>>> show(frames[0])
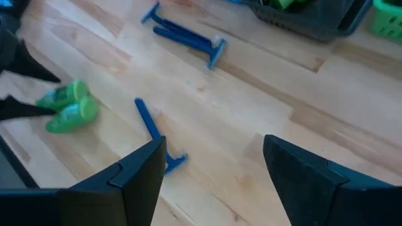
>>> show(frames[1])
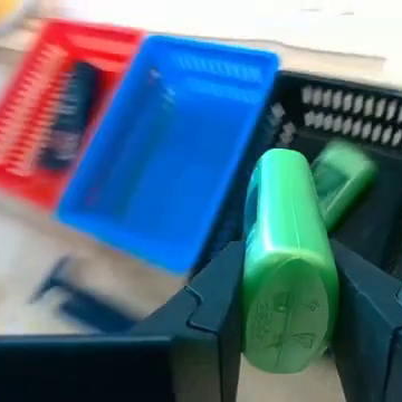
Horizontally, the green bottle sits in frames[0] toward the left.
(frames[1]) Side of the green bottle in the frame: right.
